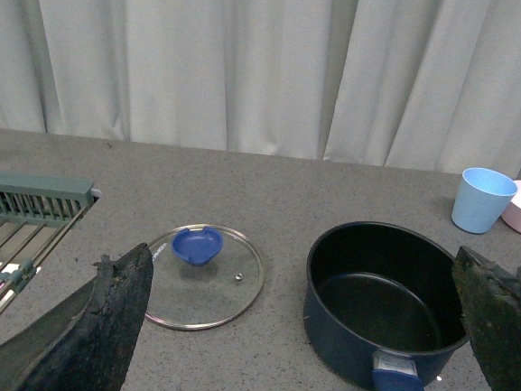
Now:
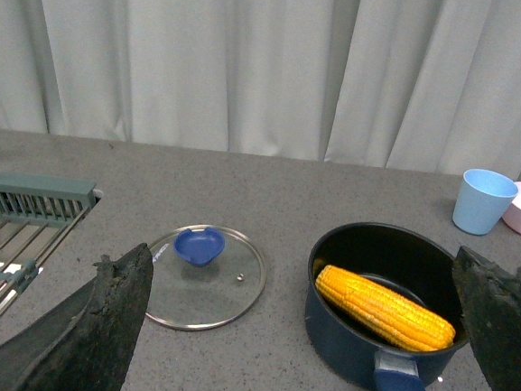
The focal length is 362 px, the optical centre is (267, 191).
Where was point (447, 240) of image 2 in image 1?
[446, 239]
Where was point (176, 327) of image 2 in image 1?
[174, 327]
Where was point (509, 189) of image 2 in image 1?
[508, 187]
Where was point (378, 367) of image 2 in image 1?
[377, 366]
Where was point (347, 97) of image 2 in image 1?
[345, 96]
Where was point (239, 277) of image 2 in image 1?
[238, 277]
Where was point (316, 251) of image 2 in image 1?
[314, 250]
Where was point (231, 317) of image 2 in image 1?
[230, 316]
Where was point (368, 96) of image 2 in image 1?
[367, 94]
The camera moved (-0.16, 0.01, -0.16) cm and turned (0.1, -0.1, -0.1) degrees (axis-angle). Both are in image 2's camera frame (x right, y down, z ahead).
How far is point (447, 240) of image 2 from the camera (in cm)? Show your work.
Match in image 1: (446, 239)
Lens distortion: small
Corrected for the turn = (446, 239) rotated by (-0.1, 0.1, 0.1) degrees = (447, 240)
Parallax in x = 447 − 447 = 0 px, too small to triangulate
Depth ≈ 55.5 cm
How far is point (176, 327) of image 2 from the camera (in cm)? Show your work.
Match in image 1: (174, 327)
Lens distortion: small
Corrected for the turn = (174, 327) rotated by (-0.1, 0.1, 0.1) degrees = (174, 327)
Parallax in x = 174 − 176 = -2 px, too small to triangulate
Depth ≈ 39.1 cm
